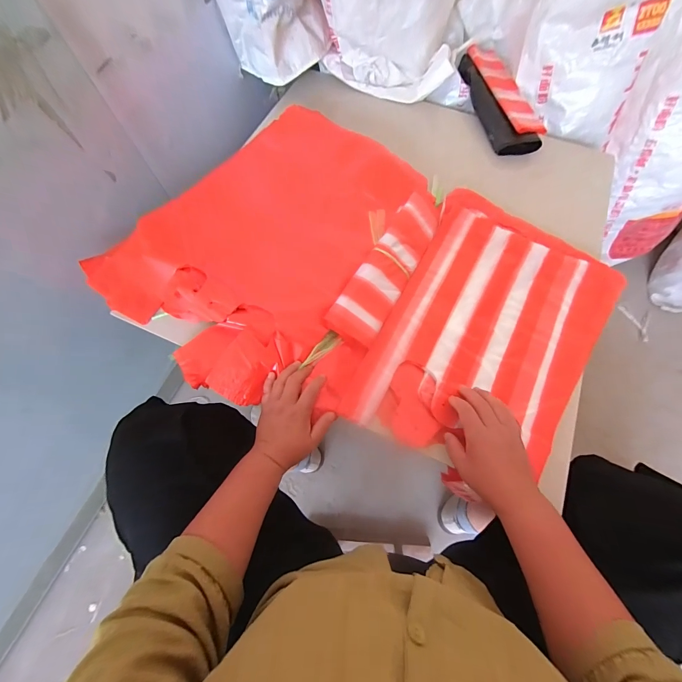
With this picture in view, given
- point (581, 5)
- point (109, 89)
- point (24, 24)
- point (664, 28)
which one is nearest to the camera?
point (24, 24)

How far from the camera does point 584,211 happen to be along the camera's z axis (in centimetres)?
67.7

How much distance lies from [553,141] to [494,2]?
1.190 feet

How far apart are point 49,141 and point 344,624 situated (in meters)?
0.691

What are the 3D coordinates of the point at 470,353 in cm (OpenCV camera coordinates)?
(21.5, 2.1, 52.0)

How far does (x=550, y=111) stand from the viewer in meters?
0.739

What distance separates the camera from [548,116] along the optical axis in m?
0.745

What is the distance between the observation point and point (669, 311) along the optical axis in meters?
1.024

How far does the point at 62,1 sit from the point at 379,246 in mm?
533

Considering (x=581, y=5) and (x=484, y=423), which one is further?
(x=581, y=5)

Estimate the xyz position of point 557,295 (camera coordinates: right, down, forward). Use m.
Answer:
(0.385, -0.082, 0.557)

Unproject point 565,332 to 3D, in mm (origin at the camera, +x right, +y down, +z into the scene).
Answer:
(382, -14, 533)

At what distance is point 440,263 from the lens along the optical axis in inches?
22.25

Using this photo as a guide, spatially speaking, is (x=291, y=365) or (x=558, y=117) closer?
(x=291, y=365)

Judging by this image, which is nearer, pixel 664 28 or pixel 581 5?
pixel 581 5

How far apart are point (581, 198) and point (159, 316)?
0.892 metres

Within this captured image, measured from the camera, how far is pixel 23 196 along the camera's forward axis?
476 mm

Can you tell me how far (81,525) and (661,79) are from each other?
1.702 metres

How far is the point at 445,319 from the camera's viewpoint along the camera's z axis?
0.539 meters

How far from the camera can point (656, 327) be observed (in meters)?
1.010

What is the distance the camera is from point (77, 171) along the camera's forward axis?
1.643 ft

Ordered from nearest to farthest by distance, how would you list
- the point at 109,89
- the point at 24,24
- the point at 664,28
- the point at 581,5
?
the point at 24,24 → the point at 109,89 → the point at 581,5 → the point at 664,28

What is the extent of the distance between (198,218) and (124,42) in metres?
0.276
